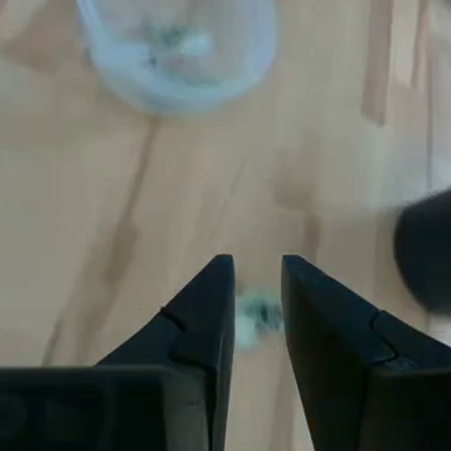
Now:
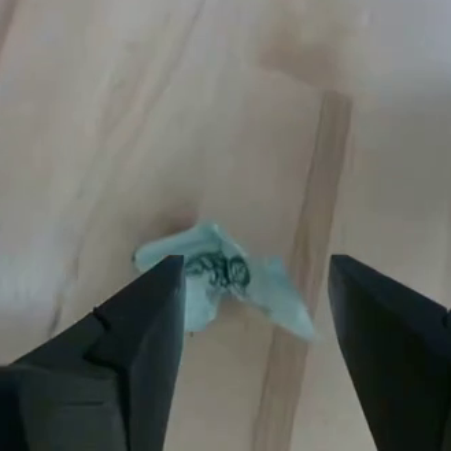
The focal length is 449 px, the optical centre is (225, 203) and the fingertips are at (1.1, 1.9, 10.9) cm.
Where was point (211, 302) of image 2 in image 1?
[257, 332]
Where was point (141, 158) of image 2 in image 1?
[216, 249]
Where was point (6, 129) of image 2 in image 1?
[147, 231]
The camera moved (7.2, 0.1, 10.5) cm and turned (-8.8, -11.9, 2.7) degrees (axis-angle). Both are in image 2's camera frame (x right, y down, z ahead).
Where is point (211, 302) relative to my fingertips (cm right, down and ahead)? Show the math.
Match in image 1: (257, 332)
Lens distortion: small
With the camera's turn undone = (257, 332) rotated by (8.8, 11.9, -2.7) degrees = (356, 259)
Shift in x = 356 - 211 = 145 px
Pixels from centre = 356 - 225 = 131 px
Depth = (focal length · move right - pixels from centre · move ahead) / shift = (449 · 7.2 - 131 · 10.5) / 145 = (3232.8 - 1375.5) / 145 = 1857.3 / 145 = 12.8 cm
Right of the camera = (x - centre x) · depth / focal length = (211 - 225) · 12.8 / 449 = -0.4 cm
Down from the camera = (y - centre y) · depth / focal length = (302 - 203) · 12.8 / 449 = 2.8 cm
Offset = (right, down, depth) - fingertips = (-0.4, 2.8, 12.8) - (1.1, 1.9, 10.9) = (-1.5, 0.9, 1.9) cm
Between the fingers? maybe
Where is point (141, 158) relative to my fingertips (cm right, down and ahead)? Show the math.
Match in image 1: (216, 249)
Lens distortion: small
With the camera's turn undone = (216, 249) rotated by (8.8, 11.9, -2.7) degrees = (311, 178)
Shift in x = 311 - 141 = 170 px
Pixels from centre = 311 - 225 = 86 px
Depth = (focal length · move right - pixels from centre · move ahead) / shift = (449 · 7.2 - 86 · 10.5) / 170 = (3232.8 - 903) / 170 = 2329.8 / 170 = 13.7 cm
Right of the camera = (x - centre x) · depth / focal length = (141 - 225) · 13.7 / 449 = -2.6 cm
Down from the camera = (y - centre y) · depth / focal length = (158 - 203) · 13.7 / 449 = -1.4 cm
Offset = (right, down, depth) - fingertips = (-2.6, -1.4, 13.7) - (1.1, 1.9, 10.9) = (-3.7, -3.3, 2.8) cm
Between the fingers? no
